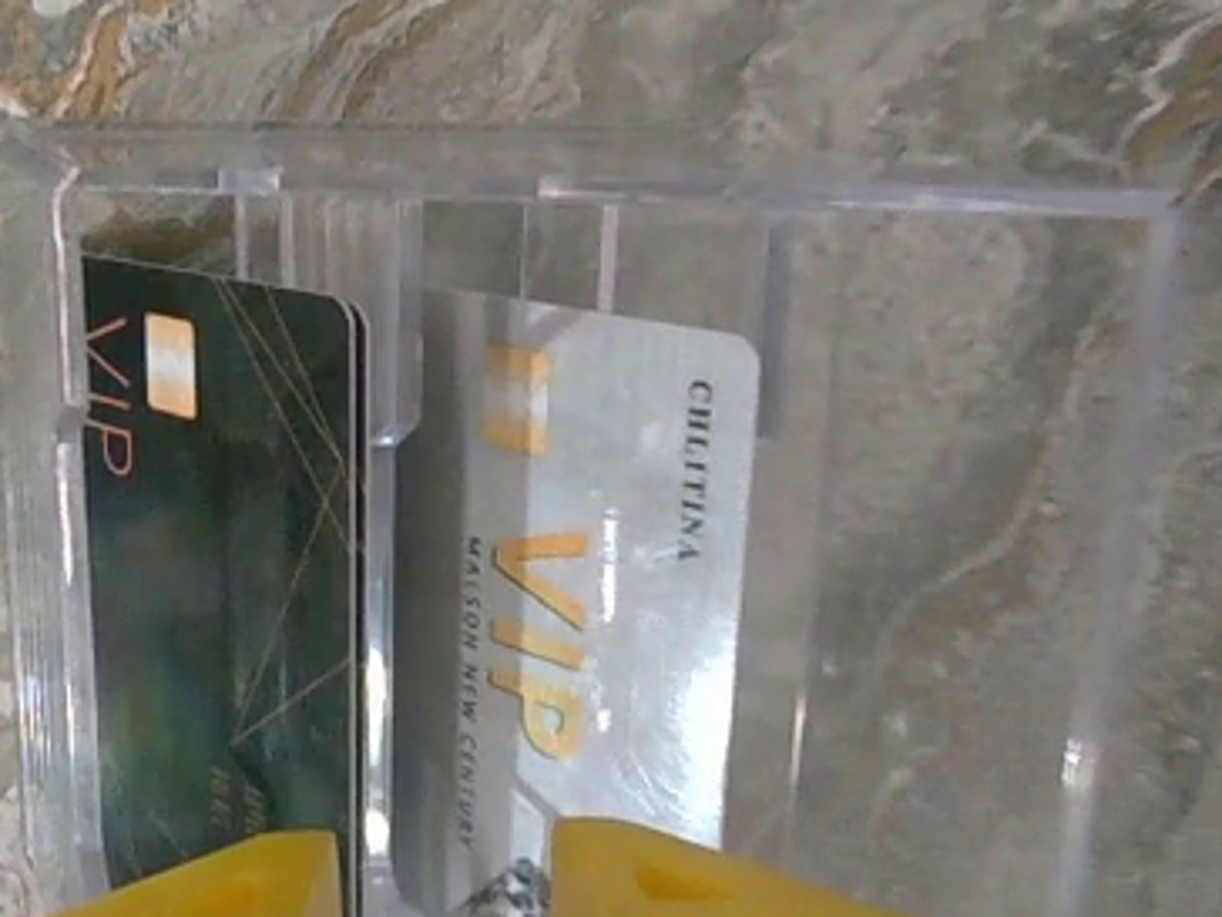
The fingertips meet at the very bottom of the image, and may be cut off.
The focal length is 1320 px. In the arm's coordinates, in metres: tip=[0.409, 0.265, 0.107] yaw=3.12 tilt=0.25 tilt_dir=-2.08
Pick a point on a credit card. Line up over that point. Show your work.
Credit card: at (226, 384)
Where the gripper would land: (386, 621)
Gap right in the picture: about -0.016 m
Gap up in the picture: about 0.024 m
Picture right, in the arm's axes = (cos(yaw), sin(yaw)) = (cos(3.12), sin(3.12)) = (-1.000, 0.022)
Picture up, in the arm's axes = (-sin(yaw), cos(yaw)) = (-0.022, -1.000)
Move = gap right * picture right + gap up * picture up = -0.016 * (-1.000, 0.022) + 0.024 * (-0.022, -1.000) = (0.015, -0.024) m
New position = tip + move = (0.409, 0.265) + (0.015, -0.024) = (0.424, 0.241) m
Length of the move = sqrt(0.015^2 + (-0.024)^2) = 0.028 m
Lined up before moving (within 0.02 m)? 0.028 >= 0.02, so no
